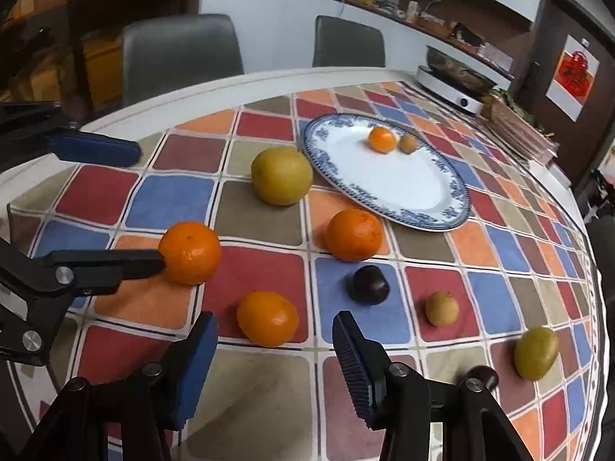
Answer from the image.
Does a 2 centimeters opening suffice to grasp the yellow fruit seen at column 282, row 174 across its width? Return JSON.
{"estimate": false}
How far is the blue-and-white plate seen at column 416, row 190 located from the large orange seen at column 191, row 250 (cm)? A rough figure will do. Return JSON.
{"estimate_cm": 25}
